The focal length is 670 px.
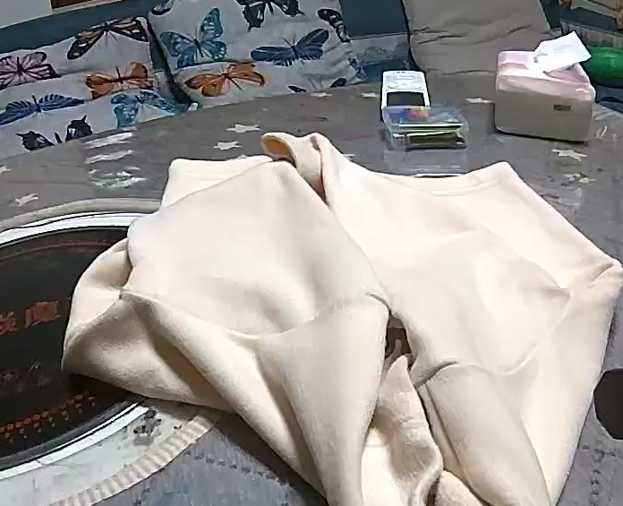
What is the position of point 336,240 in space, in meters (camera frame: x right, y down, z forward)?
(0.011, -0.006, 0.292)

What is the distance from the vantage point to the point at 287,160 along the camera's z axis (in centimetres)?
38.6

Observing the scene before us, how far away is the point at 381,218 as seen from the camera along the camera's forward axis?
35.7 centimetres

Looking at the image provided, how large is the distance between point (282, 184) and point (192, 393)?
0.135 meters

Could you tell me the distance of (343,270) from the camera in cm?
26.5

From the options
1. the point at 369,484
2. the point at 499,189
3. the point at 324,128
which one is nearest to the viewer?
the point at 369,484

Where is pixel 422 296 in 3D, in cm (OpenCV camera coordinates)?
(4.1, 1.6, 24.7)

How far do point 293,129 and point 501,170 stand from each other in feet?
0.730

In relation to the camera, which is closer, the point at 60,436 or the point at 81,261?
the point at 60,436

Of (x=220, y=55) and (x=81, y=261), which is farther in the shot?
(x=220, y=55)

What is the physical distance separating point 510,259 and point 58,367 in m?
0.231

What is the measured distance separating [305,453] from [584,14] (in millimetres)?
2687

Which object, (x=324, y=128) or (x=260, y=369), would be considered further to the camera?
(x=324, y=128)

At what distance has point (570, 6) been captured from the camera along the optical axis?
8.314 feet

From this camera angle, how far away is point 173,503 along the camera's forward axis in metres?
0.218

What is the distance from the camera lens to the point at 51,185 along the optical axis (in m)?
0.530

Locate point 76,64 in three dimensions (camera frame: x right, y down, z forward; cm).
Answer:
(-67.9, -59.4, 185.8)

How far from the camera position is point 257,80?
6.644 feet

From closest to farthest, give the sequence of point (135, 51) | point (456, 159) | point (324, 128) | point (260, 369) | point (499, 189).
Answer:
point (260, 369)
point (499, 189)
point (456, 159)
point (324, 128)
point (135, 51)

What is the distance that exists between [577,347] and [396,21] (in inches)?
88.49

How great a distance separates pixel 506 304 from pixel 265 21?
1.937 meters

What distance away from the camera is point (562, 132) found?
1.825 feet

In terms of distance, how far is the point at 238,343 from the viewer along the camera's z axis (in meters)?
0.267
